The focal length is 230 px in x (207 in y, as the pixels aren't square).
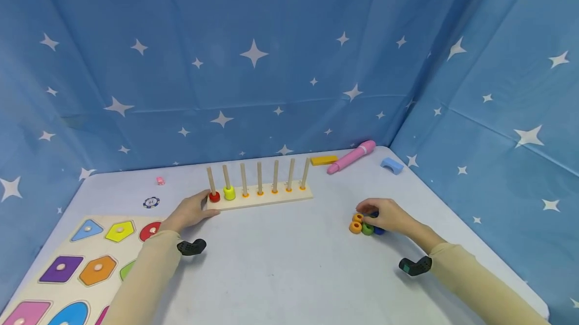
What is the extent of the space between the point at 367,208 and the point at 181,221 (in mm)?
437

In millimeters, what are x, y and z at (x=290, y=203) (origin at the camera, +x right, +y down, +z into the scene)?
(3, 127, 633)

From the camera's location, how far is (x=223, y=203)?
0.60 metres

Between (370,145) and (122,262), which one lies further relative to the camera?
(370,145)

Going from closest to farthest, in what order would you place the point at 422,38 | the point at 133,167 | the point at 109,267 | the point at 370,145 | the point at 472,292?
the point at 472,292 → the point at 109,267 → the point at 422,38 → the point at 133,167 → the point at 370,145

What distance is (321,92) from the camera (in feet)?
2.08

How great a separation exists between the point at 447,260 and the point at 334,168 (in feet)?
1.25

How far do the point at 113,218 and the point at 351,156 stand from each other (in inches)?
27.24

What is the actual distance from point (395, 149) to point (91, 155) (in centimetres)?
96.6

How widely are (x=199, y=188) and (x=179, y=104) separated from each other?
0.881 ft

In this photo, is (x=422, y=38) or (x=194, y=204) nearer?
(x=194, y=204)

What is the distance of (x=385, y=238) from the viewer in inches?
21.88

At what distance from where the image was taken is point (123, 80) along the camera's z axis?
1.623 feet

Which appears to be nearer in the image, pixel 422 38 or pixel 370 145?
pixel 422 38

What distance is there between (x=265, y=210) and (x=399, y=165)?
45.9 cm

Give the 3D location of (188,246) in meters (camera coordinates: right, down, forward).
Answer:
(-0.196, 0.183, 0.439)

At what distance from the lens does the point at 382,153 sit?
2.738 ft

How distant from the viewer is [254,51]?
0.51m

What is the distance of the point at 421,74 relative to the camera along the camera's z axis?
0.69 metres

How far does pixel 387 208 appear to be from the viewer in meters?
0.51

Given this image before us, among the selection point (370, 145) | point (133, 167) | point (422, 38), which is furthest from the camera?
point (370, 145)

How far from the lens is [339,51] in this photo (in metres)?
0.57

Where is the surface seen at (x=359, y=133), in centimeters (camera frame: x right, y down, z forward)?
(24.2, -11.3, 80.9)
